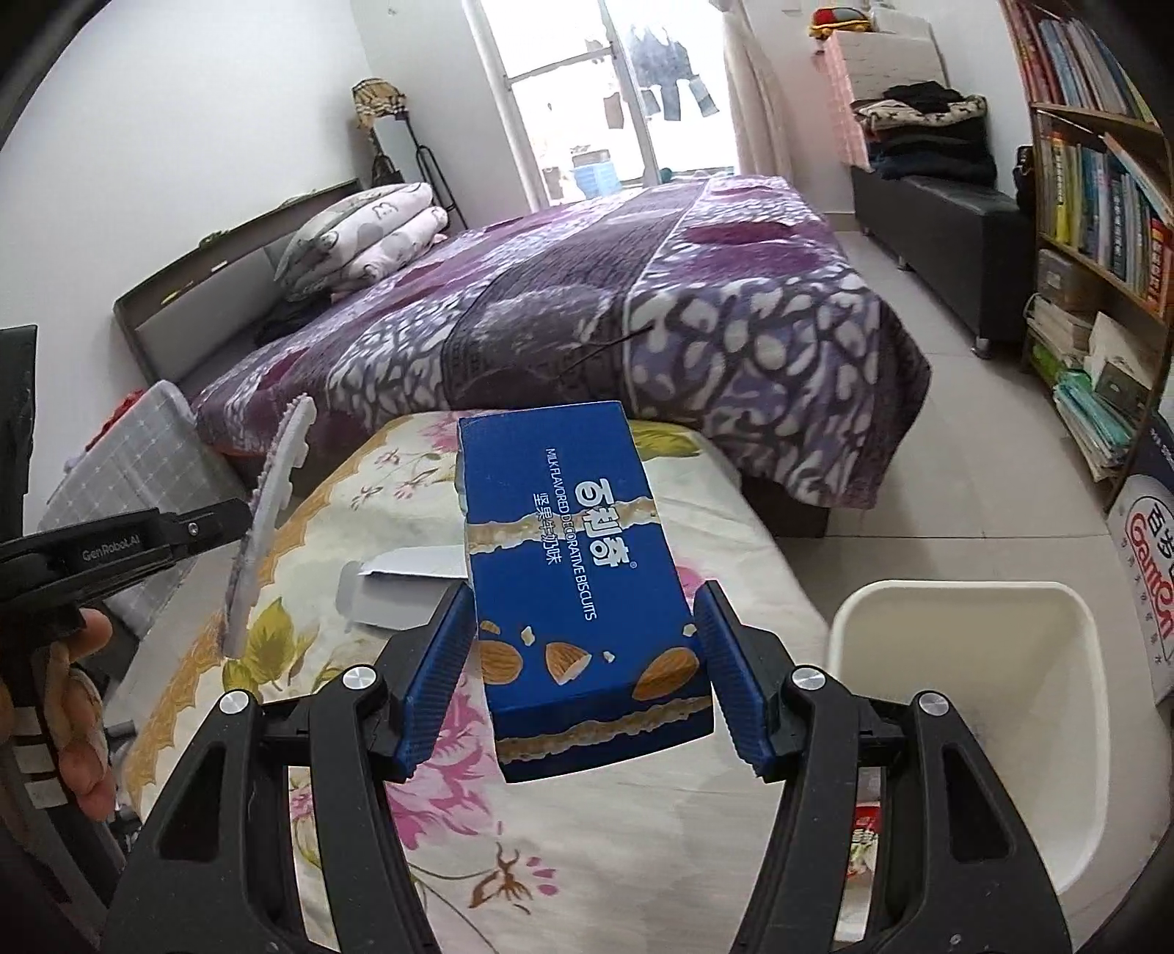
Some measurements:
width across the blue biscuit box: 53 mm.
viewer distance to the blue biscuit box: 115 mm.
